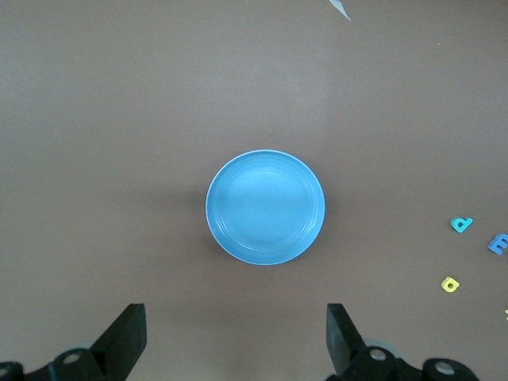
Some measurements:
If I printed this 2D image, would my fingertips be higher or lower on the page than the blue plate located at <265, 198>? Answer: The fingertips are lower in the 2D image.
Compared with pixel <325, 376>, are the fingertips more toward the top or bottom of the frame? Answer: The fingertips are nearer the top of the frame than pixel <325, 376>.
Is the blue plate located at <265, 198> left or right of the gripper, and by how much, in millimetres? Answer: Roughly 25 millimetres to the right for the blue plate located at <265, 198>.
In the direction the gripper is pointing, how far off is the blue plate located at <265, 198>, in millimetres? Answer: Approx. 365 millimetres.
